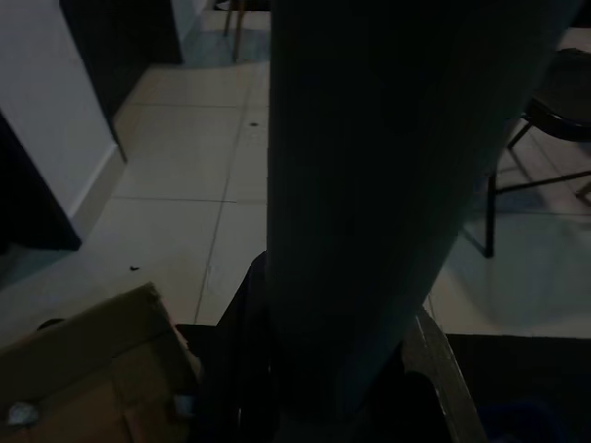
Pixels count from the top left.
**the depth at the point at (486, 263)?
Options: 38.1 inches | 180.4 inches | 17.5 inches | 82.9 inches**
38.1 inches

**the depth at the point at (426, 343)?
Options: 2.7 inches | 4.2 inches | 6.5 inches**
2.7 inches

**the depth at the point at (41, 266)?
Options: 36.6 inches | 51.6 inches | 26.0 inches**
36.6 inches

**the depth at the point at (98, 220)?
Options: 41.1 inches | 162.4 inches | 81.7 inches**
41.1 inches

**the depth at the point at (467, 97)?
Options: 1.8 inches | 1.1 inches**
1.8 inches

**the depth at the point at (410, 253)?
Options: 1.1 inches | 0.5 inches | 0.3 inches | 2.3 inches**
2.3 inches

